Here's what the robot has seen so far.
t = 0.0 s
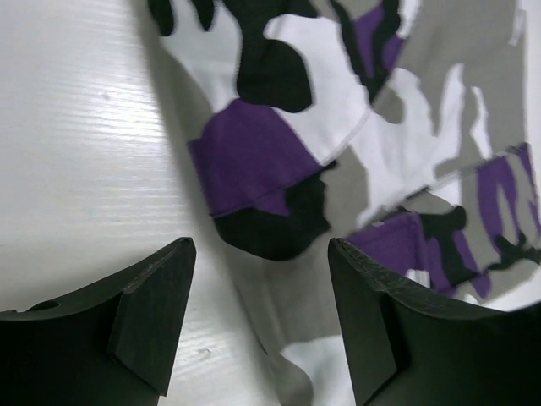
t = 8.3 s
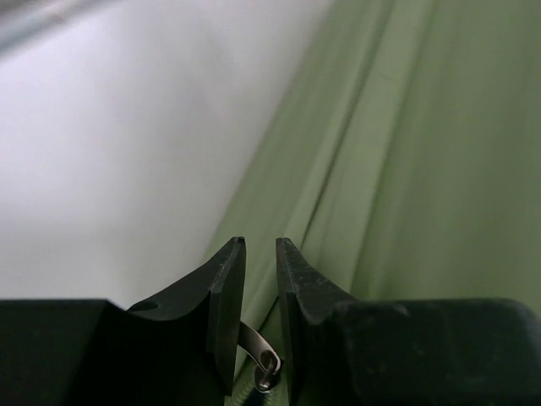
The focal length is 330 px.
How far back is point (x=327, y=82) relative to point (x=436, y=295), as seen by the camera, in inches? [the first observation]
3.3
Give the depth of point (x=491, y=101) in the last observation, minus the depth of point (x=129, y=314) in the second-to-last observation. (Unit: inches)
5.4
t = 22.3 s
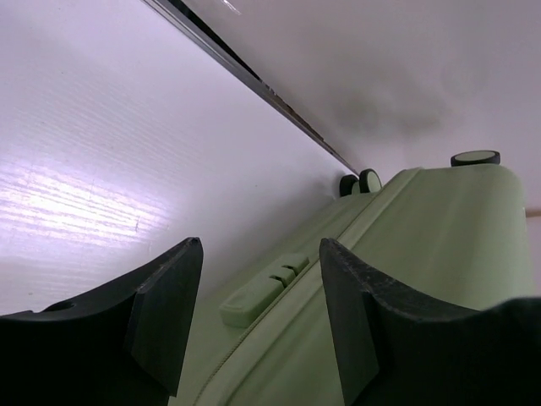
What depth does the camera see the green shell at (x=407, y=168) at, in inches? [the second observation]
8.5
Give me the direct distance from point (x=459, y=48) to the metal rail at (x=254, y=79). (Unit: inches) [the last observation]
8.3
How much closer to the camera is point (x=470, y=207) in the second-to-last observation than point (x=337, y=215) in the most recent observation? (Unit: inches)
8.4
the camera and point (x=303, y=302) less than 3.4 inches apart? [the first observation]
No.
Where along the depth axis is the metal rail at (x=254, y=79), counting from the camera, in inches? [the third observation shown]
15.1
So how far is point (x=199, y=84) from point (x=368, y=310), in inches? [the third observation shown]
11.6
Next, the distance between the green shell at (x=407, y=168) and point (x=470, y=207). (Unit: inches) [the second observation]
1.7
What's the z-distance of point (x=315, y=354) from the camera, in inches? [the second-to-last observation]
2.0
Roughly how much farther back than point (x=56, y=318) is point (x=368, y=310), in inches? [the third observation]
0.8
